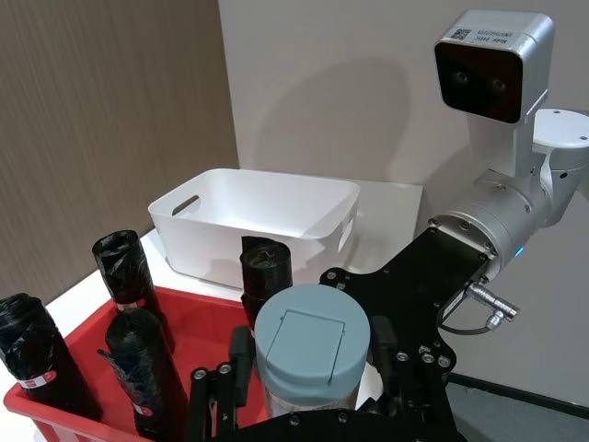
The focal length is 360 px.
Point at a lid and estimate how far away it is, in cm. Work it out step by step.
Location: (311, 329)
Edge pixels: (256, 345), (368, 345)
Apparent size = 368 − 256 = 112 px
Physical size ≈ 4.9 cm
Distance = focal length × physical size ÷ apparent size = 360 × 4.9 ÷ 112 = 15.8 cm
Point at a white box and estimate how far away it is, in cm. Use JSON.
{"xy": [217, 204], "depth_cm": 70.7}
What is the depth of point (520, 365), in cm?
102.5
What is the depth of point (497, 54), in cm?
14.7
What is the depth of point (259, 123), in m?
0.930
